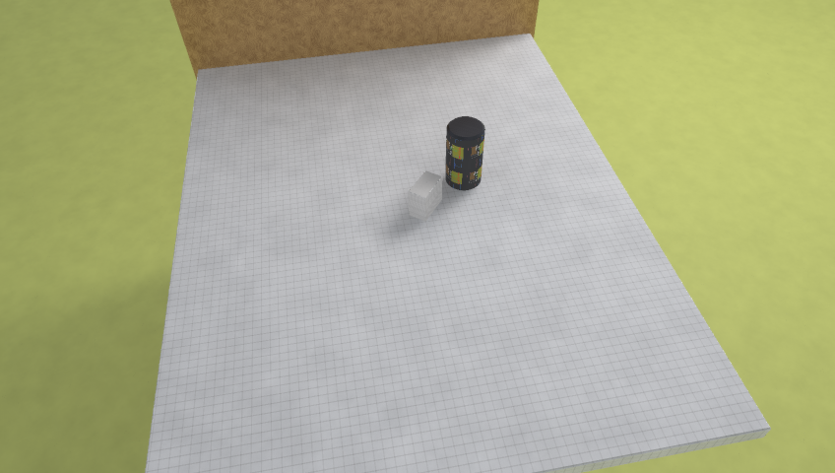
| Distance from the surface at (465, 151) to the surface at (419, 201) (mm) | 116 mm |
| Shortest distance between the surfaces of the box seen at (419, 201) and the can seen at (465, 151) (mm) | 34 mm |
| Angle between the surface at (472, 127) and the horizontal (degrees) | 0° |
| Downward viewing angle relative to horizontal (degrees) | 48° |
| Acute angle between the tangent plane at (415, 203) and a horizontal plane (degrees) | 90° |
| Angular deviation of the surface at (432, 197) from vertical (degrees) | 1° |
